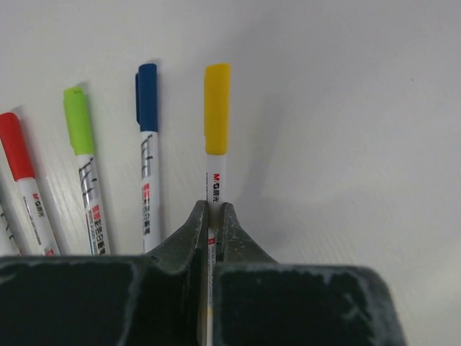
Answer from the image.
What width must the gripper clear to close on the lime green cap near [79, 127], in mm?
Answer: 13 millimetres
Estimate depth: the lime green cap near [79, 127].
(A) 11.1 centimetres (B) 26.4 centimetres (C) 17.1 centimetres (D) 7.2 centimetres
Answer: (C)
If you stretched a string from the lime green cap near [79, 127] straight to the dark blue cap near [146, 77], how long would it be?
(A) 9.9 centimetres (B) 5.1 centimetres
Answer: (B)
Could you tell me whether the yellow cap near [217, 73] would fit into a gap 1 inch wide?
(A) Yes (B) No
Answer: (A)
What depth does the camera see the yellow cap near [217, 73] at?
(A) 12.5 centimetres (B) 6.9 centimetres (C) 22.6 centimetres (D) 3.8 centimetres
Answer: (A)
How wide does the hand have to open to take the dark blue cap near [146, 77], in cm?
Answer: 1.2 centimetres
